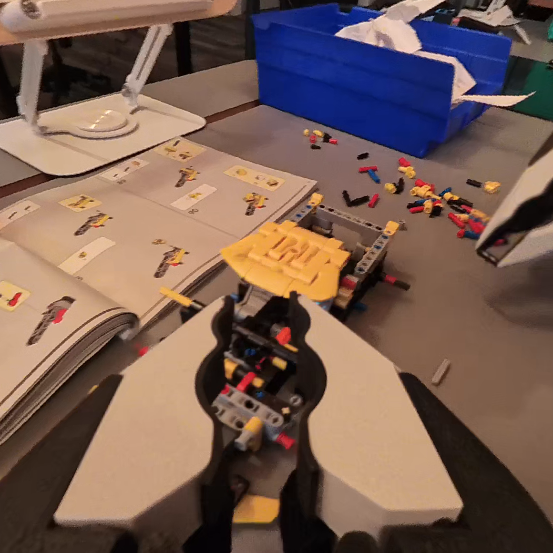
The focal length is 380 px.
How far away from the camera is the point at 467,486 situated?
0.211 feet

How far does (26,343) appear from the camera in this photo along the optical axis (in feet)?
0.688

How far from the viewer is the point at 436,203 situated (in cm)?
41.6

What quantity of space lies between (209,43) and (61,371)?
13.795 feet

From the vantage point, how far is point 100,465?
0.066 metres

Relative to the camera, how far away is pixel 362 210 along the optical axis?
40.4 cm

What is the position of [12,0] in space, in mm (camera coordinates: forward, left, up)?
(319, 199, 203)

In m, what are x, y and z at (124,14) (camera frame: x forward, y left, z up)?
(0.382, 0.138, 0.230)

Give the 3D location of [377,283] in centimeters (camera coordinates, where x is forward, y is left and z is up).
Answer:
(31.5, -8.1, -0.8)

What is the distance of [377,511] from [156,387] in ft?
0.178

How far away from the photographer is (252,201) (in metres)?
0.395

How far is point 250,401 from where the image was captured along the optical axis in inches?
7.51

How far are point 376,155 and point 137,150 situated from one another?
28.8cm

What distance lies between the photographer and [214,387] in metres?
0.102

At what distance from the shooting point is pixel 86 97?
2290mm
